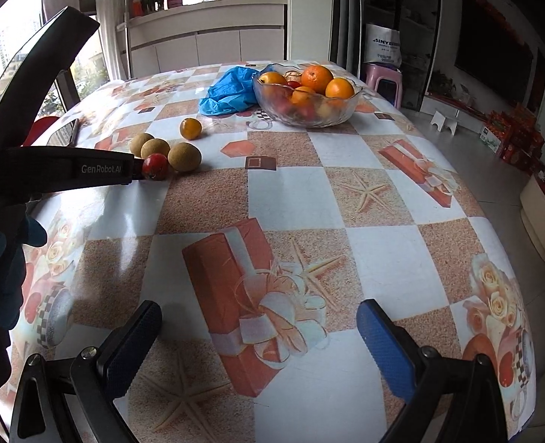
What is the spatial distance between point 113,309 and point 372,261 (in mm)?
159

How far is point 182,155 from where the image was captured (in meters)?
0.17

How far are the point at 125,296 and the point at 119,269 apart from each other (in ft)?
0.07

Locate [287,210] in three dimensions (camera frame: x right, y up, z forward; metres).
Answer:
(0.010, 0.008, 0.158)

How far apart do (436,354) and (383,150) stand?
0.21 m

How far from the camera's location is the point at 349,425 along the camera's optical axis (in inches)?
2.83

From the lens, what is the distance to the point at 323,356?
0.317ft

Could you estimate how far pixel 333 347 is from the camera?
0.327 feet

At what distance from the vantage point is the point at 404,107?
177.6 centimetres

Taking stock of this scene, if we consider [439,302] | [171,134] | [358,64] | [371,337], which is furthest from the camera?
[358,64]

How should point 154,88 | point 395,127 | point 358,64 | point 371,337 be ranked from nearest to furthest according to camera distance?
point 371,337, point 395,127, point 154,88, point 358,64

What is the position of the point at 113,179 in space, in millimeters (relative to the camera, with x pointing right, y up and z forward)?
(-107, 31, 128)

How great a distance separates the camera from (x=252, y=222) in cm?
15.0

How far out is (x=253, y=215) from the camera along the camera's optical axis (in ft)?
0.51

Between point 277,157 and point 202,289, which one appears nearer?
point 202,289

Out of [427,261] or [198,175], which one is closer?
[427,261]

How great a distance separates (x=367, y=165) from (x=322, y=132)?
0.223 ft

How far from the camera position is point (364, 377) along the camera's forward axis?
3.47 inches

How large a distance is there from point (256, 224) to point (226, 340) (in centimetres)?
7.5

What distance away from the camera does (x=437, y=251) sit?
13.7 cm

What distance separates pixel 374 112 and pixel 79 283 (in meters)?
0.38

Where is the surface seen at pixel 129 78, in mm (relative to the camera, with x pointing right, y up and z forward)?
(-920, 977, 1101)
